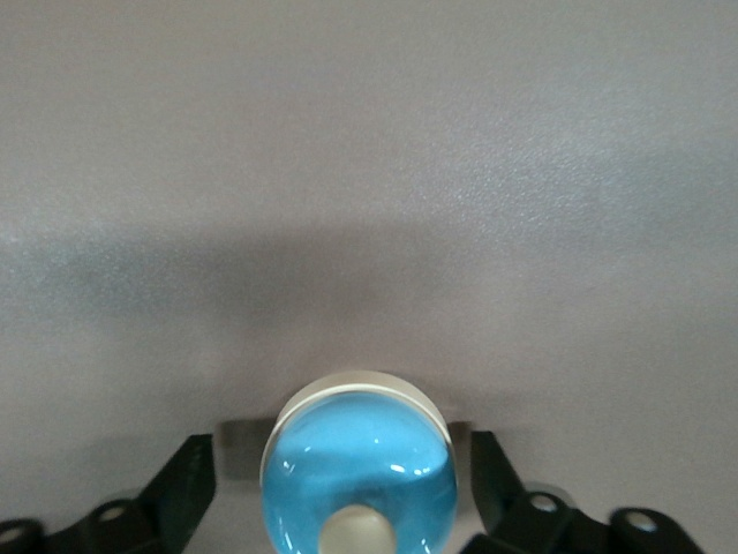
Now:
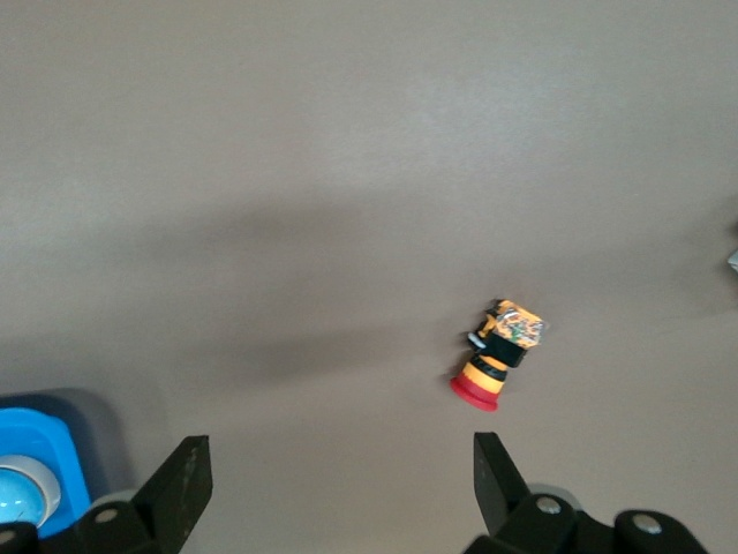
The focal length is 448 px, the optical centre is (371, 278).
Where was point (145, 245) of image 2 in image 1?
[375, 339]
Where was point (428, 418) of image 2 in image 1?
out of view
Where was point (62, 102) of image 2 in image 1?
[249, 33]
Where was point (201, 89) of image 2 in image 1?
[543, 25]
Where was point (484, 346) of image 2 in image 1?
out of view
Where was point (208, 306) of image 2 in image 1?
hidden
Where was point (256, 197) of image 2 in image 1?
[621, 253]
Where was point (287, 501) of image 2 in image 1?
out of view
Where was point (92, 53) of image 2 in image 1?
out of view
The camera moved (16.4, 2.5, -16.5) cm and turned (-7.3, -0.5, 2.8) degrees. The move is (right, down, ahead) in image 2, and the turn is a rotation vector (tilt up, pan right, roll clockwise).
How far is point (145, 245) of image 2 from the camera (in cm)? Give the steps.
Same point in image 1: (375, 339)
Lens distortion: small
With the camera's turn undone = (375, 339) rotated by (7.3, 0.5, -2.8) degrees = (380, 281)
Disparity in x = 380 - 145 = 235 px
Pixels from centre = 380 - 371 = 9 px
Depth = (focal length * move right - pixels from centre * move ahead) / disparity = (448 * 16.4 - 9 * (-16.5)) / 235 = (7347.2 - (-148.5)) / 235 = 7495.7 / 235 = 31.9 cm
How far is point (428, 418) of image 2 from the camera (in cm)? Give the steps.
Same point in image 1: out of view, so can't triangulate
Depth ≈ 34.9 cm
